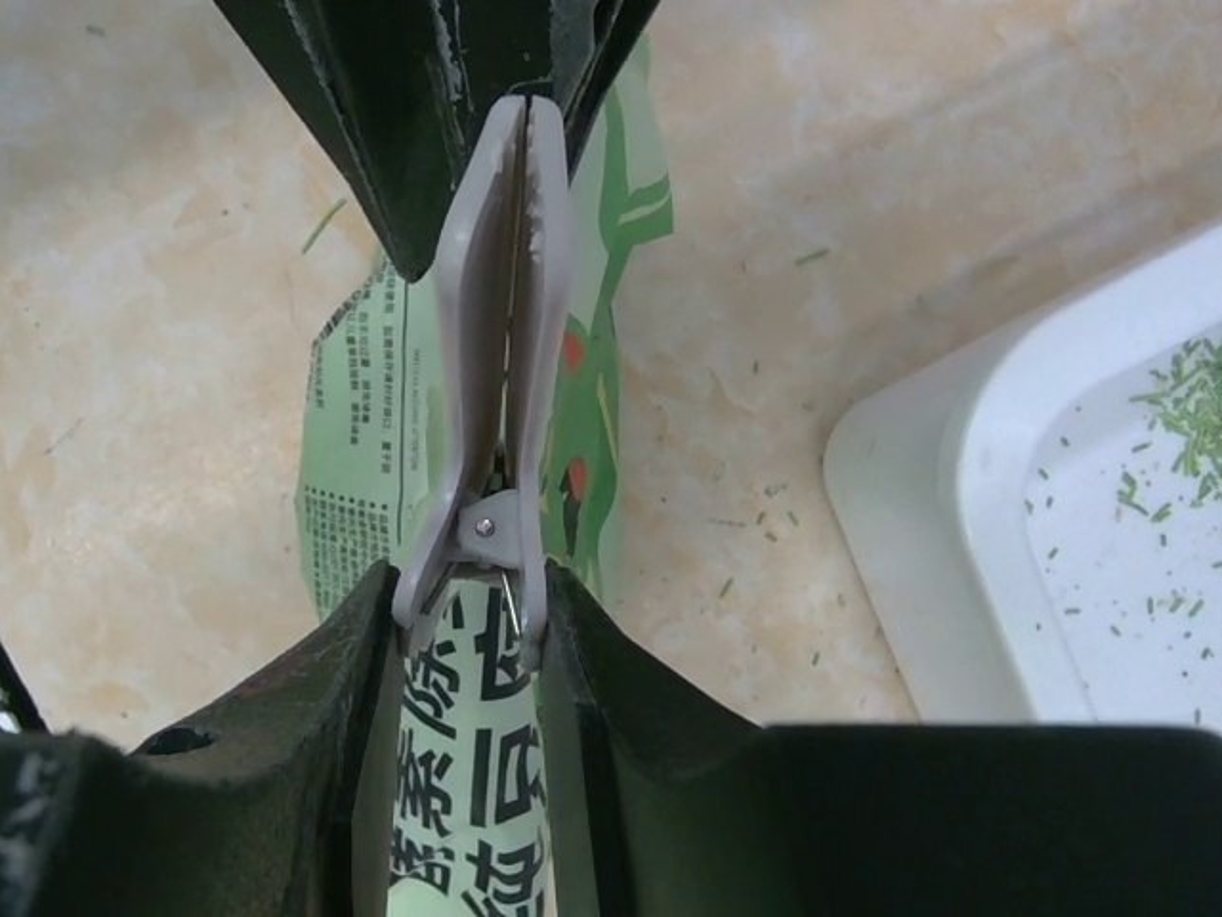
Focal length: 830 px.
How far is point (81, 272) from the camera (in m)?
0.315
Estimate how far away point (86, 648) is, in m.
0.328
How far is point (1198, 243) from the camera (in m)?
0.193
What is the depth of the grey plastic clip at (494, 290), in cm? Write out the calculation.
Real size ≈ 7.3 cm
Edge pixels: (472, 578), (510, 96)
Size in the image = √((510 − 472)² + (578 − 96)²) = 483 px
Depth = focal length × real size ÷ size in the image = 830 × 7.3 ÷ 483 = 12.5 cm
